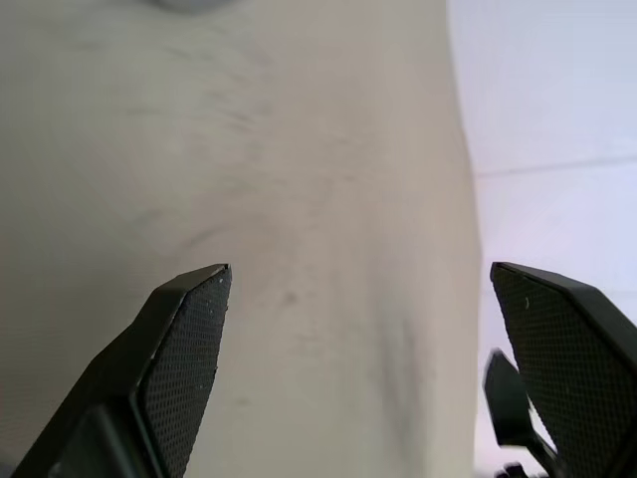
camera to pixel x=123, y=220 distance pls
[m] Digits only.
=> 0.103
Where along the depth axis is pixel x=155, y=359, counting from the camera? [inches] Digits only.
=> 2.4
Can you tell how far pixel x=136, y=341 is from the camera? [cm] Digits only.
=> 6.4
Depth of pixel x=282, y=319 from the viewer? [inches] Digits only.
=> 6.7
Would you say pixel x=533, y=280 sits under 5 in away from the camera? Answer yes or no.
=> yes
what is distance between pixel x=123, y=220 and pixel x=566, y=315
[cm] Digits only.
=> 10.5
